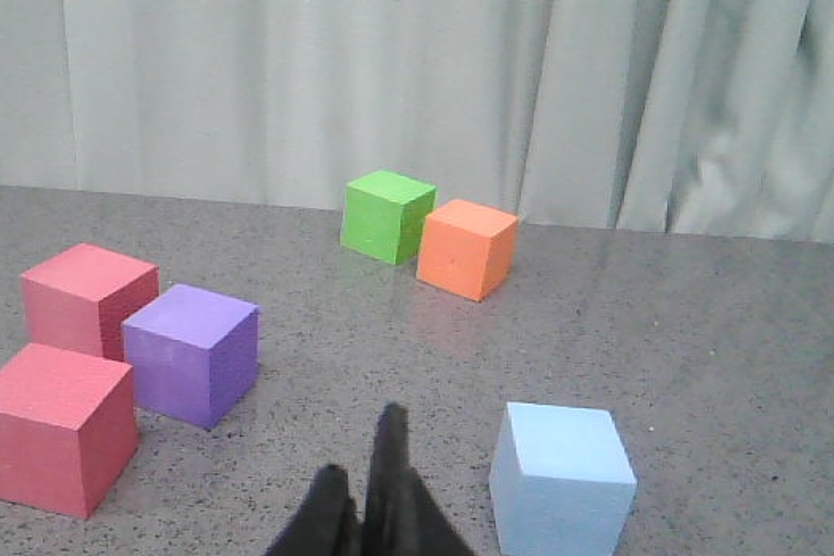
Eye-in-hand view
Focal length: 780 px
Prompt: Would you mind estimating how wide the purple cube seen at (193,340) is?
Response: 8.9 centimetres

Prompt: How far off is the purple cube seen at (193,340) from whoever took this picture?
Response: 45.2 centimetres

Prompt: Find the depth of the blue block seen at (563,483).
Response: 38.9 centimetres

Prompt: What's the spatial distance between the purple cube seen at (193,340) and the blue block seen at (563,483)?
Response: 22.1 centimetres

